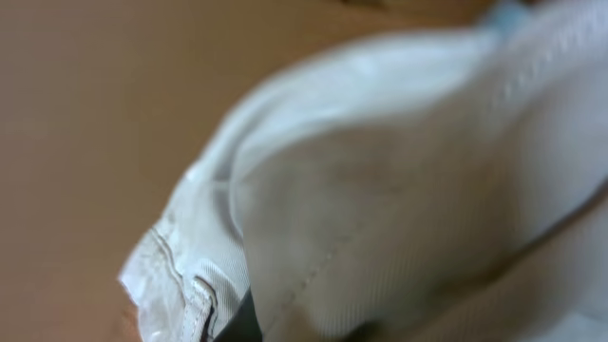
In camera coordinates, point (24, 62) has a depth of 36.8 cm.
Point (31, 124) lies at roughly 35.3 cm from the camera.
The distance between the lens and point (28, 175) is 34.0 cm.
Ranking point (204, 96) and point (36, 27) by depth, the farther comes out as point (36, 27).
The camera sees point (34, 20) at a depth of 37.1 cm.
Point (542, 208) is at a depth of 17.3 cm.
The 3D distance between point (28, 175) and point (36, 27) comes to 18.3 cm.
